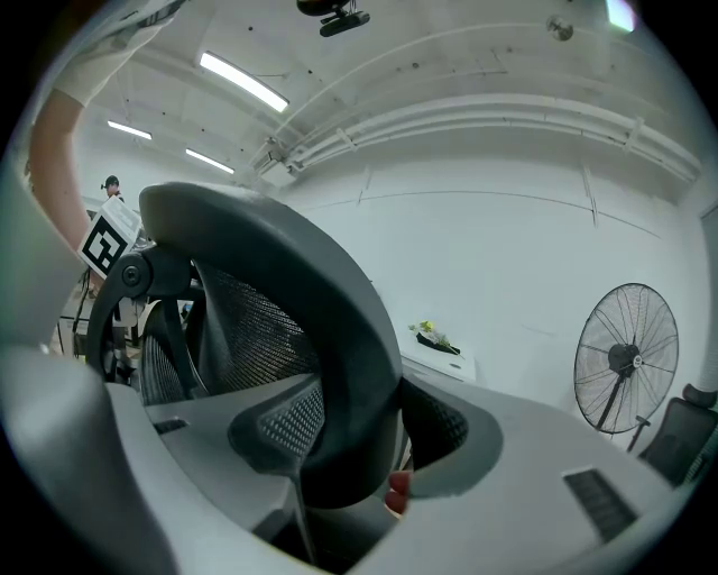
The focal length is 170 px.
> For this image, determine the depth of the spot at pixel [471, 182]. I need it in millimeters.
1431mm
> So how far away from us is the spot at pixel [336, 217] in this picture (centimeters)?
247.9cm
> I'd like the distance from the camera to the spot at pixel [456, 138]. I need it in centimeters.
159.7cm
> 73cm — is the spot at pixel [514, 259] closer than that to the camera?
no
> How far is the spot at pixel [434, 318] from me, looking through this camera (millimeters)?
1426mm
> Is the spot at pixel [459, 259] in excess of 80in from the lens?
no
